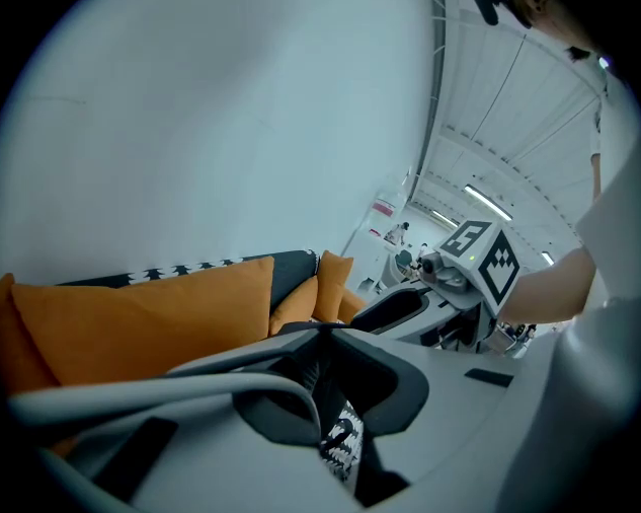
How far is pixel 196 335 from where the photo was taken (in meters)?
0.212

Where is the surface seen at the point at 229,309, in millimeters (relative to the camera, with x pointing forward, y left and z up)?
(274, 184, -108)

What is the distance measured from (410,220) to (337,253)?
5.013m

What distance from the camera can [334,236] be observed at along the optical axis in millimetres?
1040

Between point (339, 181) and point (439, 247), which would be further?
point (339, 181)

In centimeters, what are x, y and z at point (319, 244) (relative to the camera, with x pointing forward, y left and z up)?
(92.1, 0.6, 7.1)

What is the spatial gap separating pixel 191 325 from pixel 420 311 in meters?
0.335

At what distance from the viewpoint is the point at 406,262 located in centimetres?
384.0

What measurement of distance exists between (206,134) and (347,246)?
1.284 meters

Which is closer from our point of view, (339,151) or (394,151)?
(339,151)

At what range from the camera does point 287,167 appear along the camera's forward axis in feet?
1.382

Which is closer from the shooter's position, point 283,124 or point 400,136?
point 283,124

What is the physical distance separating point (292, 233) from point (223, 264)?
312 mm

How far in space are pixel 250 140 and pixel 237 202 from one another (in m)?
0.156

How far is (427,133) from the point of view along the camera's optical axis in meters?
1.785

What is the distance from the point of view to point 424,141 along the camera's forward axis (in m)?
2.014

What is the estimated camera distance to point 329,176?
24.57 inches

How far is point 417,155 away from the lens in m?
2.189

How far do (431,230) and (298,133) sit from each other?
588.0 centimetres

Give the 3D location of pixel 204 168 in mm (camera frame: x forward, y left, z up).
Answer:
(244, 240, 180)

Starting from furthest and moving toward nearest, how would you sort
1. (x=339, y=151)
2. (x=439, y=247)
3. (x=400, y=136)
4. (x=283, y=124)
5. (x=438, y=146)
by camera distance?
(x=438, y=146) > (x=400, y=136) > (x=339, y=151) > (x=283, y=124) > (x=439, y=247)

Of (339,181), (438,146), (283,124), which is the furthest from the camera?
(438,146)

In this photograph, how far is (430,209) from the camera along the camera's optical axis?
469.1 cm
